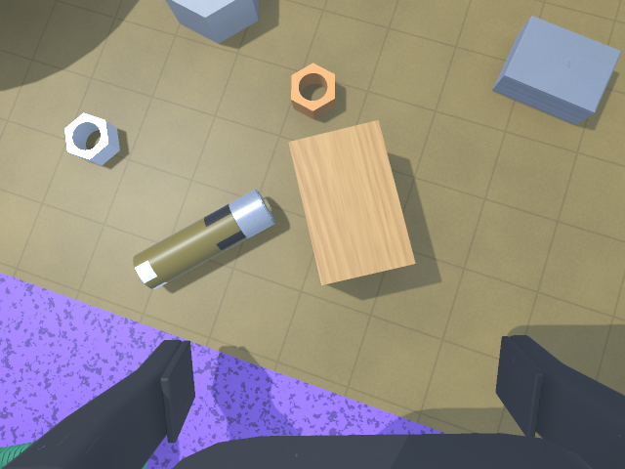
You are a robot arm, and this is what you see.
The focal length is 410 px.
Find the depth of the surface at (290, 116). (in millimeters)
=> About 160 mm
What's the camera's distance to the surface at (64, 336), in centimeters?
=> About 15.7 cm
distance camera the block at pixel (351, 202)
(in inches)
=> About 5.0 in
